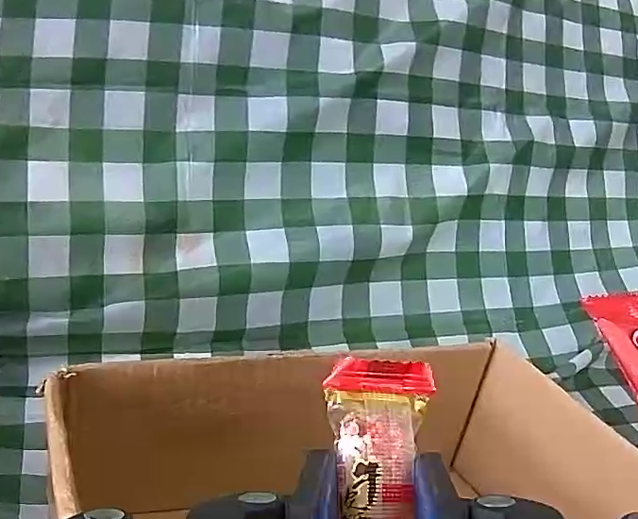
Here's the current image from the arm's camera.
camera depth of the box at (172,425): 0.365m
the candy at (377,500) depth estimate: 0.137m
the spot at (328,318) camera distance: 0.631m
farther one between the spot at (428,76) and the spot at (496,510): the spot at (428,76)
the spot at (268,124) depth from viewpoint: 0.592m
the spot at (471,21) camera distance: 0.666m
